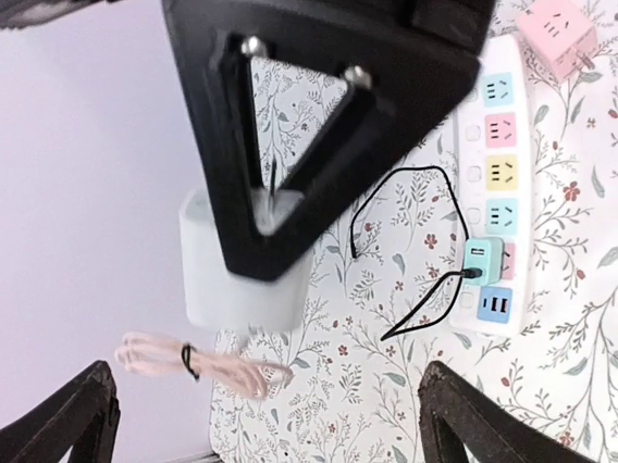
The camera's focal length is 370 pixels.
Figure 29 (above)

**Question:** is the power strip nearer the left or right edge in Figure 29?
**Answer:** Right.

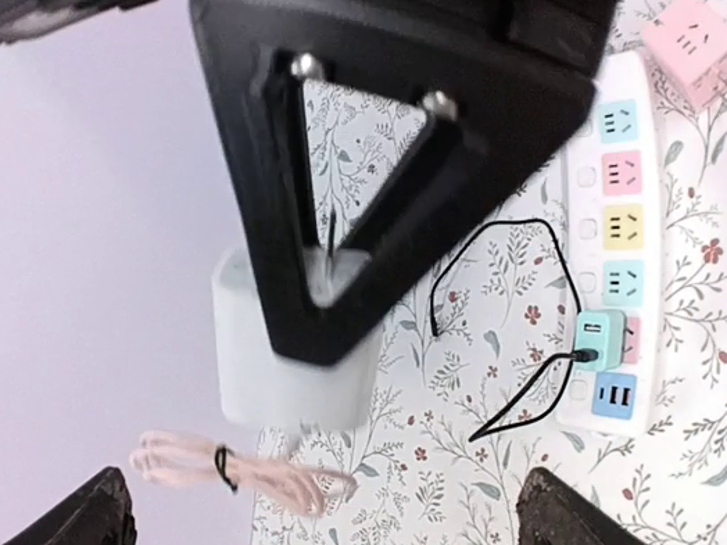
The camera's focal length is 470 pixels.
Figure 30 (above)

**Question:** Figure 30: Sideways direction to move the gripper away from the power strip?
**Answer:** Left.

